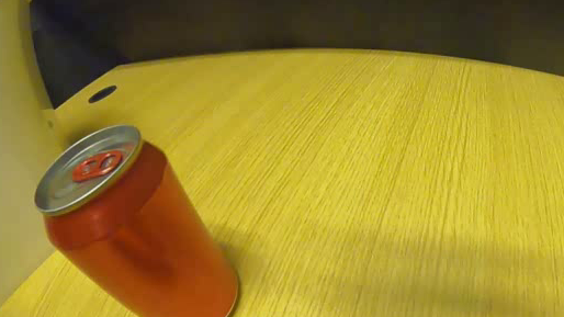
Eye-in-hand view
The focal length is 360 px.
Is the pale wooden table located at 472,182 nearer than 10 cm to the camera or not? Answer yes or no.
=> no
What is the distance between the camera and the point at 229,30?
=> Somewhere near 51.8 cm.
Tell me how far into the scene the pop can located at 137,237 sits, measured from the camera.
=> That's 12.0 cm.
The point at 119,290 is how far from the camera?
=> The depth is 12.9 cm.
How far off is the point at 452,94 from whoever took this picture?
=> Depth: 33.0 cm.
